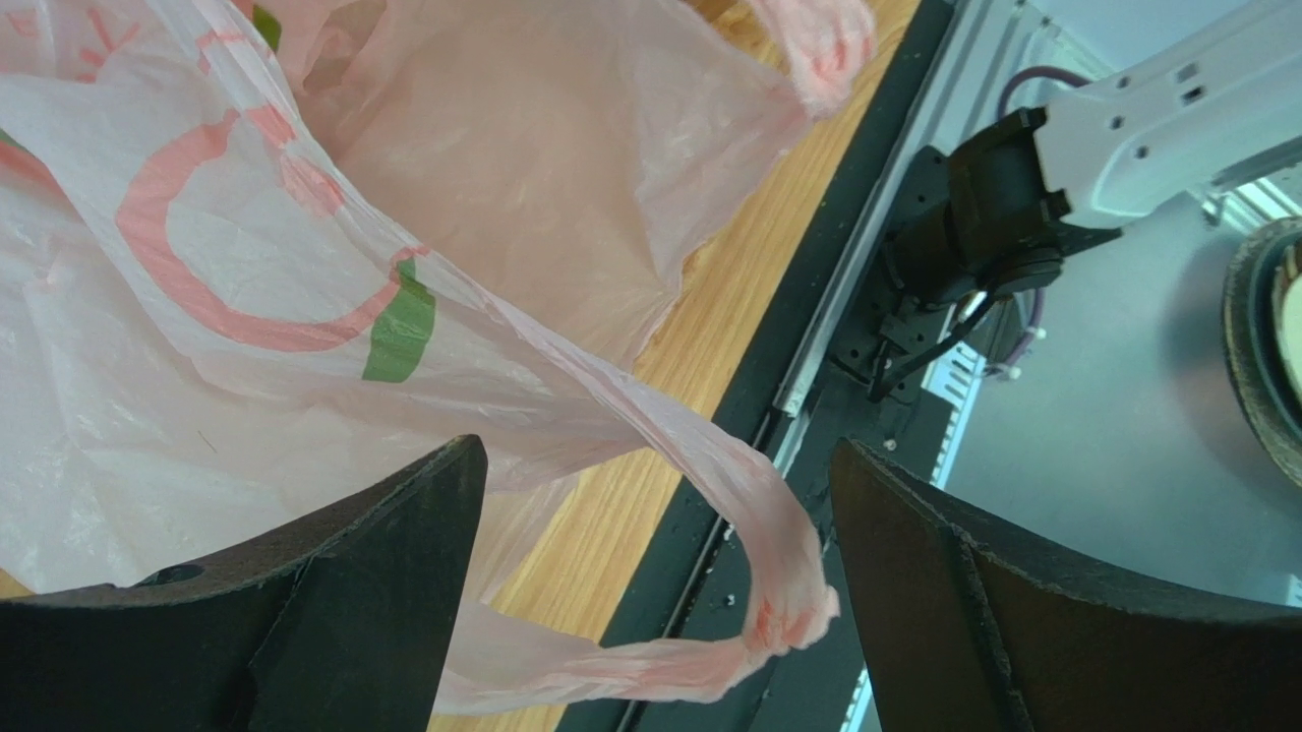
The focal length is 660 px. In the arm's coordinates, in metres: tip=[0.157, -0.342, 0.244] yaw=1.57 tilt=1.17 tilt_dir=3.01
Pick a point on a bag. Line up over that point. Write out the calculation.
Bag: pixel (332, 347)
Spot straight below the gripper: (531, 512)
Offset right in the image: about -0.101 m
Offset up in the image: about 0.067 m
Image right, in the arm's axes = (cos(yaw), sin(yaw)) = (cos(1.57), sin(1.57)) = (0.001, 1.000)
Image up, in the arm's axes = (-sin(yaw), cos(yaw)) = (-1.000, 0.001)
Move = offset right * image right + offset up * image up = -0.101 * (0.001, 1.000) + 0.067 * (-1.000, 0.001) = (-0.067, -0.101) m
New position = tip + move = (0.157, -0.342) + (-0.067, -0.101) = (0.090, -0.443) m
Distance to move = sqrt((-0.067)^2 + (-0.101)^2) = 0.121 m
Already lined up (within 0.02 m)? 0.121 >= 0.02, so no
